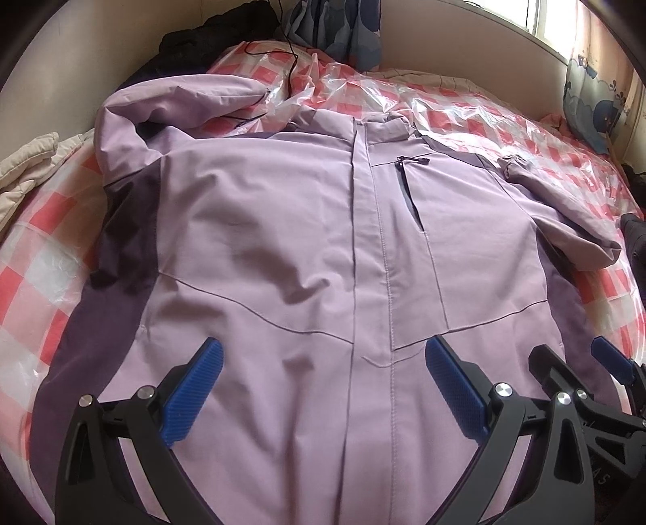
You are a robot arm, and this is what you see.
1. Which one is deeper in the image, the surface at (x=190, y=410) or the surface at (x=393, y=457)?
the surface at (x=393, y=457)
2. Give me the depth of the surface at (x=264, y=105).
approximately 45 cm
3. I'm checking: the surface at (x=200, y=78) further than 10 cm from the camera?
yes
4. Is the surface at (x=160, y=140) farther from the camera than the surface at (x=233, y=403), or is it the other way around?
the surface at (x=160, y=140)
